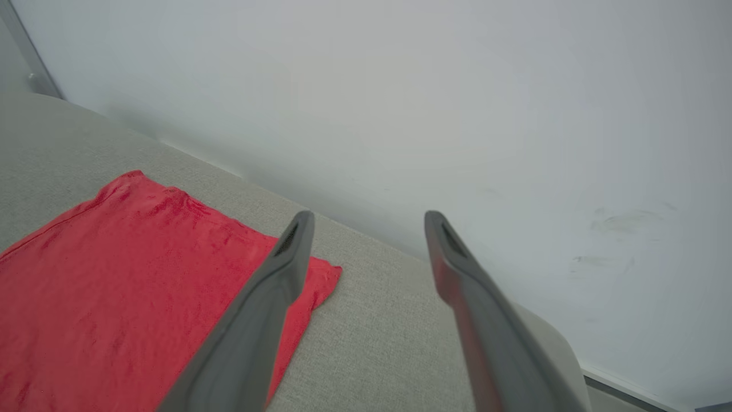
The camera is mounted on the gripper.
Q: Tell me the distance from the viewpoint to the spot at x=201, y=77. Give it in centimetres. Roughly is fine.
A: About 54 centimetres.
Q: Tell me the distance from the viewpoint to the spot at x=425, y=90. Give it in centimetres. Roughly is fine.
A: About 41 centimetres.
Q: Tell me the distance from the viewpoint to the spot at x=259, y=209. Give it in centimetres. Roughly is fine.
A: About 42 centimetres.
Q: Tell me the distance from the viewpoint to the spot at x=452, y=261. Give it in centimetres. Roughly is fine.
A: About 8 centimetres.
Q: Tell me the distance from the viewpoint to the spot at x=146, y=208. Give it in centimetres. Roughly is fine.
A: About 36 centimetres.
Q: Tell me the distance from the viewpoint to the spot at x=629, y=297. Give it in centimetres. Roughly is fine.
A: About 48 centimetres.
